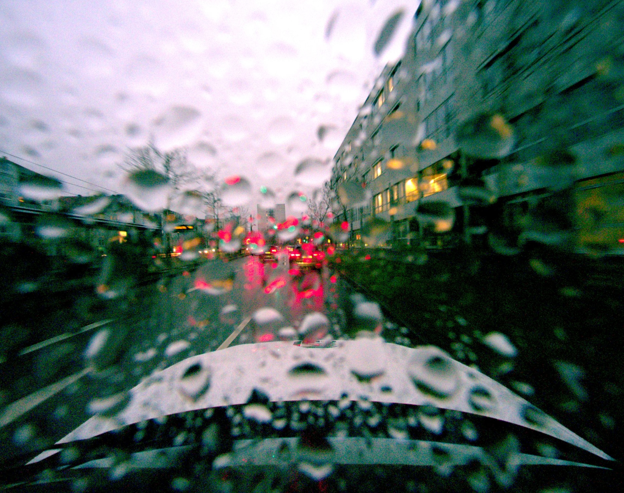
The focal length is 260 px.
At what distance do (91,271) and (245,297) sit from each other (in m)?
5.99

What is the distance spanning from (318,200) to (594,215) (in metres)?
24.3

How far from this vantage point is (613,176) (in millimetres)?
10674

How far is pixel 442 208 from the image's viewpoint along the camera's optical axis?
18147 mm

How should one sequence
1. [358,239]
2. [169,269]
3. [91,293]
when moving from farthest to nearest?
1. [358,239]
2. [169,269]
3. [91,293]

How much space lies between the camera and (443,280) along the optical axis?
7269 mm

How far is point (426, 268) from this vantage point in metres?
10.2

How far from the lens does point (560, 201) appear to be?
33.8 feet

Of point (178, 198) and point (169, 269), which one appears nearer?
point (169, 269)

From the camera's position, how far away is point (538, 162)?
36.9ft

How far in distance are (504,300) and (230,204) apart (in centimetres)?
2801

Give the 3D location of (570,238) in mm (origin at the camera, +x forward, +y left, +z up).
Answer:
(10199, -10043, 309)

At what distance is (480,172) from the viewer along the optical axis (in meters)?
21.5

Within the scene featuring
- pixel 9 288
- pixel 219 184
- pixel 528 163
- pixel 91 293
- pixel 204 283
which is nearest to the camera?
pixel 9 288

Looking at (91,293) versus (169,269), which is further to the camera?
(169,269)

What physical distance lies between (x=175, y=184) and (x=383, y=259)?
13.9m

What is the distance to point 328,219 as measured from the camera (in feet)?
102

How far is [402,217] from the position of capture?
80.3 ft

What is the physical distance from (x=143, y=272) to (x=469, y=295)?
13510 millimetres

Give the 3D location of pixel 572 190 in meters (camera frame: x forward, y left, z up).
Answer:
(10.16, -10.12, 2.16)

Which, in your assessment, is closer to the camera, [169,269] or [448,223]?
[169,269]

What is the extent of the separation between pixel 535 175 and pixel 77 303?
17.4 m

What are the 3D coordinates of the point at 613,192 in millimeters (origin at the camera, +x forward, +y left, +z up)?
(10673, -12321, 2189)
